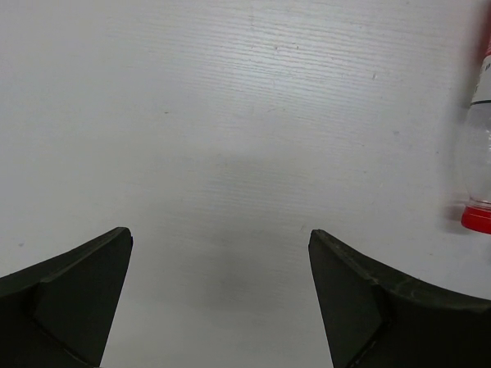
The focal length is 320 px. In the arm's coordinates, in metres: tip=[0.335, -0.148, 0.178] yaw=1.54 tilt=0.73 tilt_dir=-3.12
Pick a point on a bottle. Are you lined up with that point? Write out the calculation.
Bottle: at (479, 138)
Going straight down, the gripper lands at: (234, 191)
Gap right in the picture ≈ 0.204 m
Gap up in the picture ≈ 0.048 m
Picture right, in the arm's axes = (cos(yaw), sin(yaw)) = (cos(1.54), sin(1.54)) = (0.031, 1.000)
Picture up, in the arm's axes = (-sin(yaw), cos(yaw)) = (-1.000, 0.031)
Move = gap right · picture right + gap up · picture up = 0.204 · (0.031, 1.000) + 0.048 · (-1.000, 0.031) = (-0.042, 0.205) m
Target = tip + move = (0.335, -0.148) + (-0.042, 0.205) = (0.293, 0.057) m
Distance to move = √((-0.042)² + 0.205²) = 0.209 m
Lined up (within 0.02 m)? 0.209 ≥ 0.02, so no
